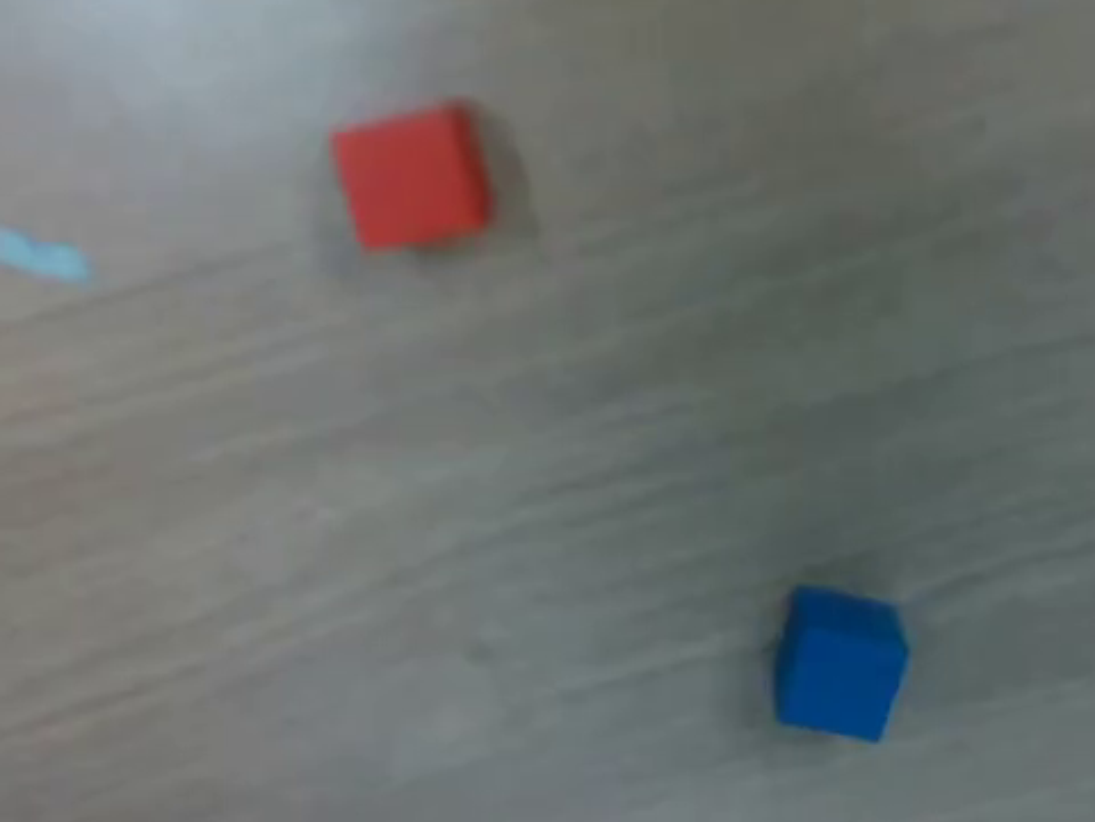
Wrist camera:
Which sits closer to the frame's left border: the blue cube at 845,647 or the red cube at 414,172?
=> the red cube
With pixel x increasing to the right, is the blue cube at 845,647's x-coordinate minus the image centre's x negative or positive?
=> positive
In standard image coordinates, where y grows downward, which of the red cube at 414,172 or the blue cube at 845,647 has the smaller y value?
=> the red cube
